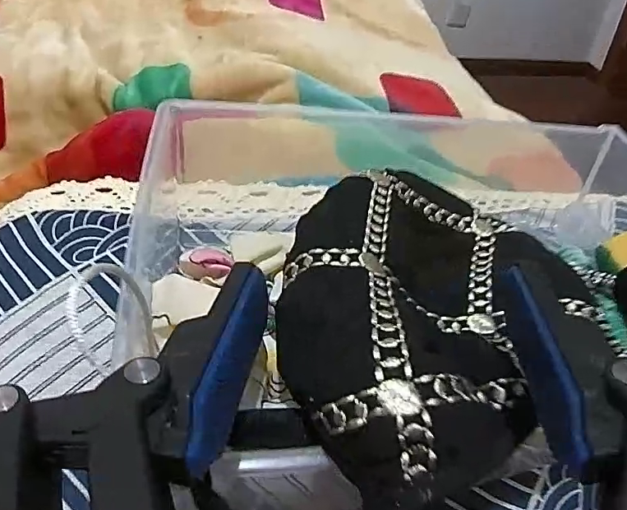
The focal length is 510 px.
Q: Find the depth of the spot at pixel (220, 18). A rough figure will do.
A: Close to 57 centimetres.
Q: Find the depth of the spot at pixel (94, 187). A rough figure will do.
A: Close to 28 centimetres.
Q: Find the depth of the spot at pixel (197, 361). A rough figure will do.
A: Close to 9 centimetres.
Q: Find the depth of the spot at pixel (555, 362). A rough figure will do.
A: Close to 8 centimetres.
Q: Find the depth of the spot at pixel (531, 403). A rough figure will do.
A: Close to 11 centimetres.
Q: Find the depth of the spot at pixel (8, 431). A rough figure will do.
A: Close to 7 centimetres.
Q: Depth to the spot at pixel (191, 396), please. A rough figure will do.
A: I'd estimate 8 centimetres.
